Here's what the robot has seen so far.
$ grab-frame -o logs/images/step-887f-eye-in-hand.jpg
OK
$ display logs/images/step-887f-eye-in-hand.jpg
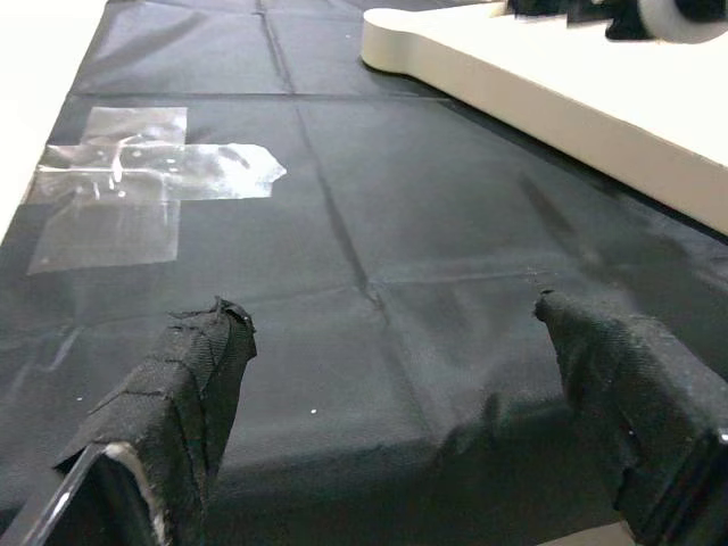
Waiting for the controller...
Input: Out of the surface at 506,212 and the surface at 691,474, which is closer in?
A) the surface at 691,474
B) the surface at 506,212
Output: A) the surface at 691,474
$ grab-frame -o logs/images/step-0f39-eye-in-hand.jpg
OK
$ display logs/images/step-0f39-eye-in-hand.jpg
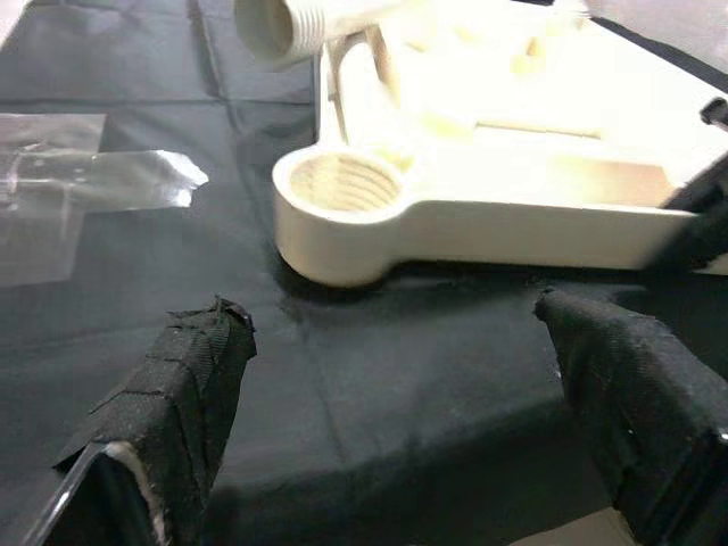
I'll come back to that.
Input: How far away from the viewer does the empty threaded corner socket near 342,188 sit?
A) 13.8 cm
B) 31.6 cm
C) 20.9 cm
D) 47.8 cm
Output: C) 20.9 cm
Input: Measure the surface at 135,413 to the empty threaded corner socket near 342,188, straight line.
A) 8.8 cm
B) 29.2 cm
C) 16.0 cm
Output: C) 16.0 cm
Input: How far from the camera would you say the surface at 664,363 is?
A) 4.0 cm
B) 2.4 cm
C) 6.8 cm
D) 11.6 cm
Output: C) 6.8 cm
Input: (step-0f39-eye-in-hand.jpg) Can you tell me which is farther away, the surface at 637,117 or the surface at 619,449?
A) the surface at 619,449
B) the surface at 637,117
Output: B) the surface at 637,117
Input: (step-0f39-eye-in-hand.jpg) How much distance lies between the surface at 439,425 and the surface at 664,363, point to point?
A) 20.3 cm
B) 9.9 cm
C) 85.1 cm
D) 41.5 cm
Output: B) 9.9 cm
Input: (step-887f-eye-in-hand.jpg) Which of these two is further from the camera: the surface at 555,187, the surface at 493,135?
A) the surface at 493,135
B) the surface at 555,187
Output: A) the surface at 493,135
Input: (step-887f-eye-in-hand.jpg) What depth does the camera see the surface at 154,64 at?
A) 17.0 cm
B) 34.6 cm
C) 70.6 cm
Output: B) 34.6 cm
